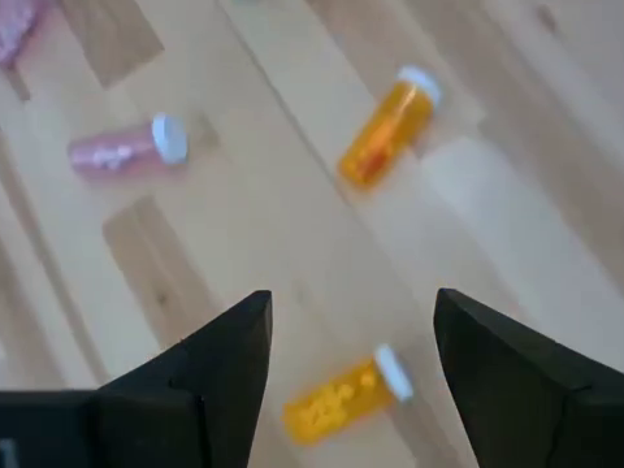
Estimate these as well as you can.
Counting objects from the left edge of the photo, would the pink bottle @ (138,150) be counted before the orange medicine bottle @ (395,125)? Yes
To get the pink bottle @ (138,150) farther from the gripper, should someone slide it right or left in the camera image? Left
